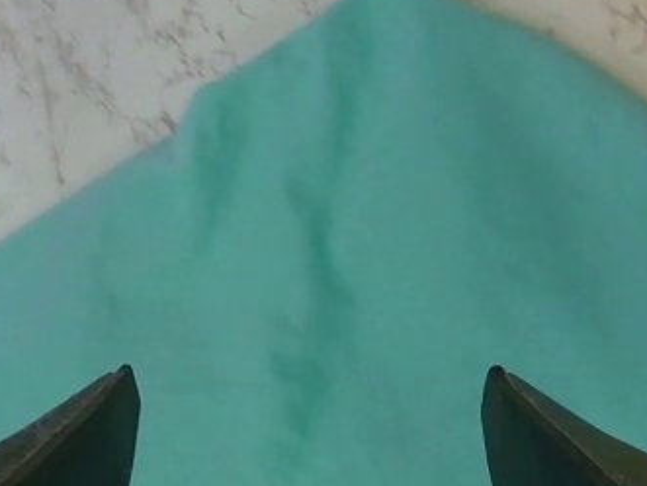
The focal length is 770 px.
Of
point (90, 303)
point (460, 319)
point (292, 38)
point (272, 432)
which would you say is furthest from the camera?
point (90, 303)

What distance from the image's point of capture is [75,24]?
45.1cm

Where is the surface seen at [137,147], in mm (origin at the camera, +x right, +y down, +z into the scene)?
(-101, -51, 416)

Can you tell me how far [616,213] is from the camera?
0.316 metres

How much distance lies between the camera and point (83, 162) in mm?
428

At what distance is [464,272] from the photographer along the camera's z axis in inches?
13.18

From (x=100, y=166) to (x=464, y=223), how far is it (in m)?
0.206

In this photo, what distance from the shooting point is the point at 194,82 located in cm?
41.1

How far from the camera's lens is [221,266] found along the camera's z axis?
0.381 m

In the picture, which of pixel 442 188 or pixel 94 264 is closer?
pixel 442 188

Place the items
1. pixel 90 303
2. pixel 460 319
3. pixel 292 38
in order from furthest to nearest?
pixel 90 303 > pixel 292 38 > pixel 460 319

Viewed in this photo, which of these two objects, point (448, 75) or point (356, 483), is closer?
point (356, 483)

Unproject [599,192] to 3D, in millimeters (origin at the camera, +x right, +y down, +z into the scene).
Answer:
(115, -21, 320)

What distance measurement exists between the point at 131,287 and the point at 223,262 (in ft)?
0.181

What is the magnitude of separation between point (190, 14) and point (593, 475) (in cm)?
37.7

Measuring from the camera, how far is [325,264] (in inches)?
14.18

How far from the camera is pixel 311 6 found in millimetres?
392

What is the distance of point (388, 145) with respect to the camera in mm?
360

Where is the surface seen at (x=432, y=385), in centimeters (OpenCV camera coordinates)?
(4.7, 6.2, 32.9)

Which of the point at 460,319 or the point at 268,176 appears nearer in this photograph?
the point at 460,319

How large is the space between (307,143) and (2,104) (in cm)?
20.6

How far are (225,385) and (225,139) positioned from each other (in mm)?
125

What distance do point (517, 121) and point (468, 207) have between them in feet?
0.142
